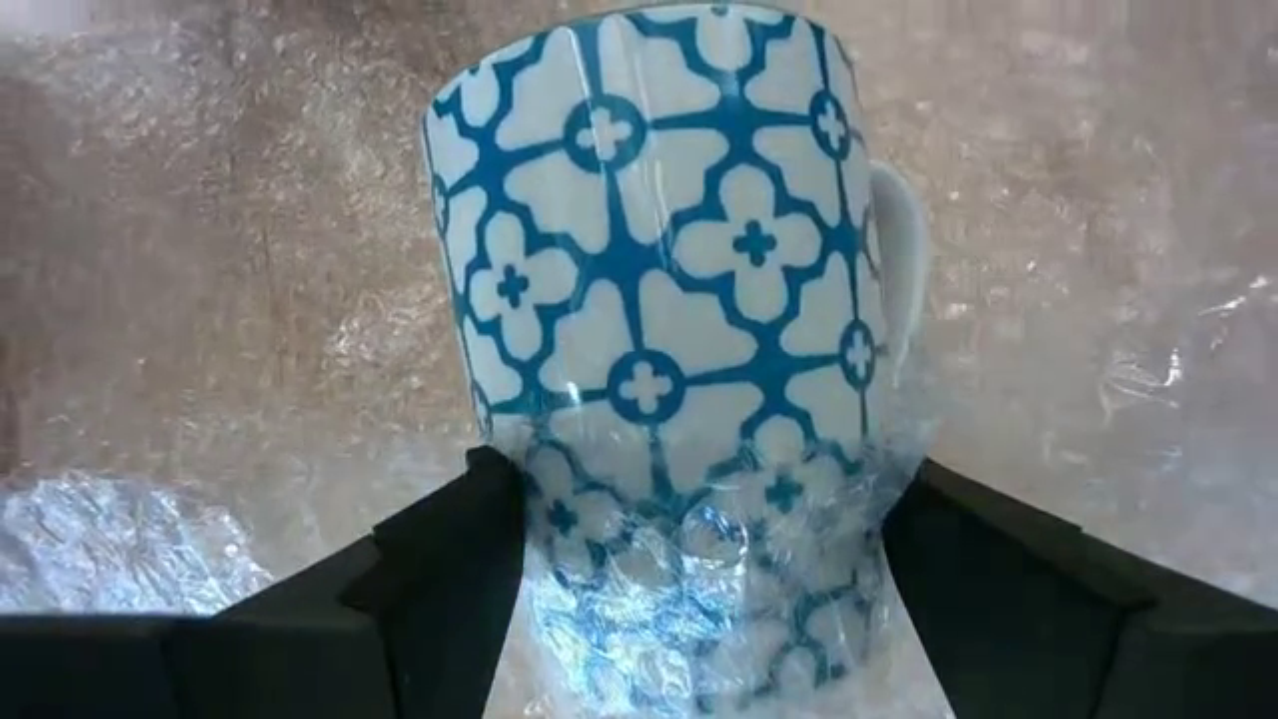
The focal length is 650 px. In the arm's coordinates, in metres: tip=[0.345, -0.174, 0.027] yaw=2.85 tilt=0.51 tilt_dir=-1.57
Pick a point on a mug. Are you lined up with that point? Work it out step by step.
Mug: pixel (681, 230)
Going straight down, the gripper lands at: (704, 478)
Gap right in the image ~ -0.001 m
Gap up in the image ~ 0.034 m
Image right, in the arm's axes = (cos(yaw), sin(yaw)) = (cos(2.85), sin(2.85)) = (-0.958, 0.287)
Image up, in the arm's axes = (-sin(yaw), cos(yaw)) = (-0.287, -0.958)
Move = gap right * image right + gap up * image up = -0.001 * (-0.958, 0.287) + 0.034 * (-0.287, -0.958) = (-0.009, -0.033) m
New position = tip + move = (0.345, -0.174) + (-0.009, -0.033) = (0.336, -0.207) m
Length of the move = sqrt((-0.009)**2 + (-0.033)**2) = 0.034 m
Lined up (within 0.02 m)? 0.034 >= 0.02, so no
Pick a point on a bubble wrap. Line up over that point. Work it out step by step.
Bubble wrap: pixel (232, 366)
Going straight down, the gripper lands at: (704, 478)
Gap right in the image ~ -0.116 m
Gap up in the image ~ 0.026 m
Image right, in the arm's axes = (cos(yaw), sin(yaw)) = (cos(2.85), sin(2.85)) = (-0.958, 0.287)
Image up, in the arm's axes = (-sin(yaw), cos(yaw)) = (-0.287, -0.958)
Move = gap right * image right + gap up * image up = -0.116 * (-0.958, 0.287) + 0.026 * (-0.287, -0.958) = (0.104, -0.058) m
New position = tip + move = (0.345, -0.174) + (0.104, -0.058) = (0.449, -0.232) m
Length of the move = sqrt(0.104**2 + (-0.058)**2) = 0.119 m
Already lined up (within 0.02 m)? 0.119 >= 0.02, so no
